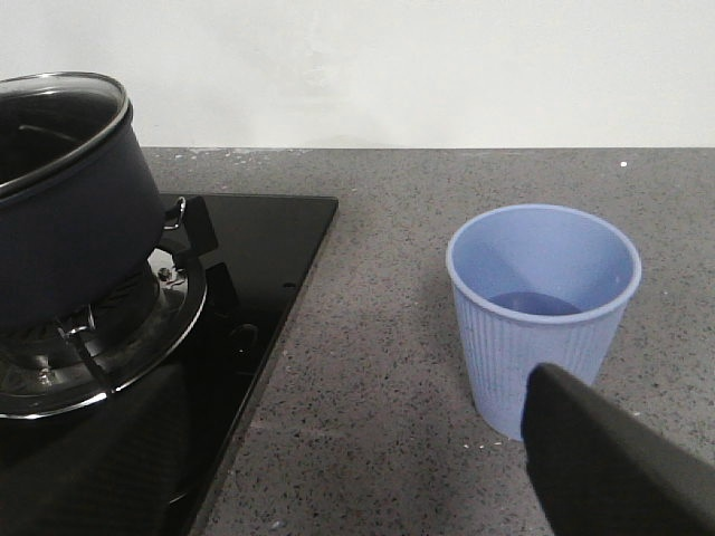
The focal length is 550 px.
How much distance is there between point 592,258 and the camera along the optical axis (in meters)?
0.270

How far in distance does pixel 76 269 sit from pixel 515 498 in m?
0.257

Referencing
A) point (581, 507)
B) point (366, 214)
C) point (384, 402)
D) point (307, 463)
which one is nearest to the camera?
point (581, 507)

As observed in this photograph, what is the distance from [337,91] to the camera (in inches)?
21.13

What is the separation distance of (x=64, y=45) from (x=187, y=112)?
13.0 centimetres

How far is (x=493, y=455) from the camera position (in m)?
0.293

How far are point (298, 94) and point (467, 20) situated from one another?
0.174m

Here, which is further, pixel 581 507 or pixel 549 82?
pixel 549 82

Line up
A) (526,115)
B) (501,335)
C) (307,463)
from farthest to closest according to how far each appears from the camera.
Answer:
(526,115) > (307,463) > (501,335)

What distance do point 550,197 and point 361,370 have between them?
23.5 centimetres

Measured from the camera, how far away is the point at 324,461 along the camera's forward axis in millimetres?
300

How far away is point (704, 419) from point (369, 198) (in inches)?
11.86

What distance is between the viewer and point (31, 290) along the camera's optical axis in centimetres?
28.8

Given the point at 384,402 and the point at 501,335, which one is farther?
the point at 384,402

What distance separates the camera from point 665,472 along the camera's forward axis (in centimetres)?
7.4

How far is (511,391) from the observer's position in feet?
0.868

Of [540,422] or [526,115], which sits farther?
[526,115]

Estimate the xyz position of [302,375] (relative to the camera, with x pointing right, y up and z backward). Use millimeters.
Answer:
(-33, -76, -349)

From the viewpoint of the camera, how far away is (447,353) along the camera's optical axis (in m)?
0.350

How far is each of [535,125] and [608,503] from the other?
1.592ft

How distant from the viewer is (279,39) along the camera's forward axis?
51.4cm

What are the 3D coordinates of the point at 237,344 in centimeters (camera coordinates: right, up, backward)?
(-7.8, -6.0, -36.7)

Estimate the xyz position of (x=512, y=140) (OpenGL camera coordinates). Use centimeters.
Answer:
(15.3, 11.1, -53.5)
